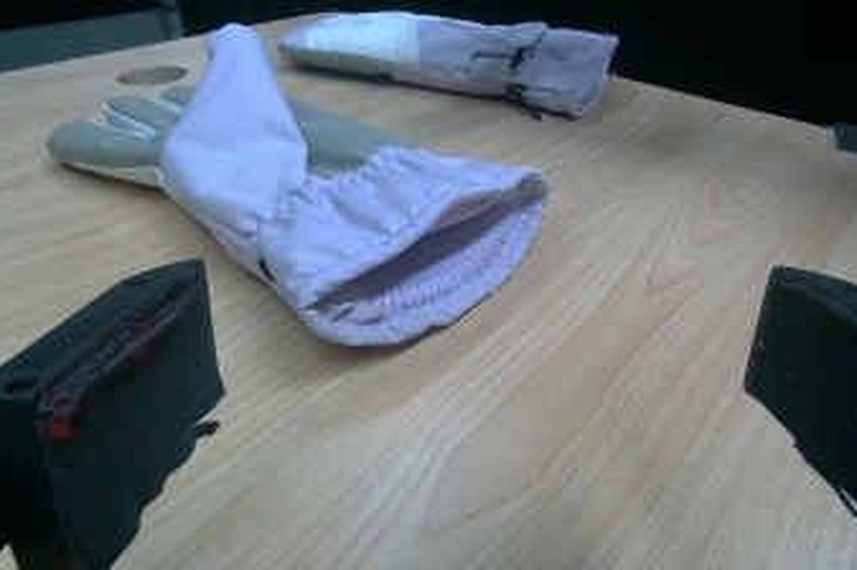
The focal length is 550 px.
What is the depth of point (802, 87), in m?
0.389
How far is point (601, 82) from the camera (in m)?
0.362
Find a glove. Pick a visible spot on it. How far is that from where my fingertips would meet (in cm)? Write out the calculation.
Where the fingertips would meet: at (477, 301), depth ≈ 11.4 cm
Glove: at (535, 64), depth ≈ 35.7 cm
Forward = object depth − fingertip depth = 35.7 − 11.4 = 24.3 cm
Right of the fingertips ≈ 5.9 cm
Down from the fingertips ≈ -13.7 cm
Straight-line distance = √(forward² + right² + down²) = √(24.3² + 5.9² + (-13.7)²) = 28.5 cm
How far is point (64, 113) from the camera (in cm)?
35.4
